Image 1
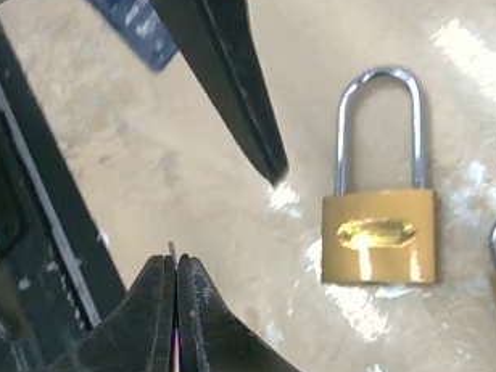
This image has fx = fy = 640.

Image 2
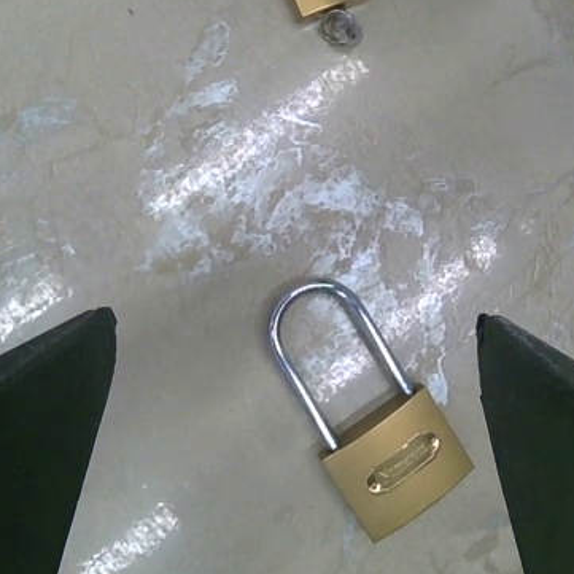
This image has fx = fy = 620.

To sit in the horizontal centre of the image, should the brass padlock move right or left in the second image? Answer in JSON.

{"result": "left"}

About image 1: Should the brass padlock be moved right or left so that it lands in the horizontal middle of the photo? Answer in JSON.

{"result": "left"}

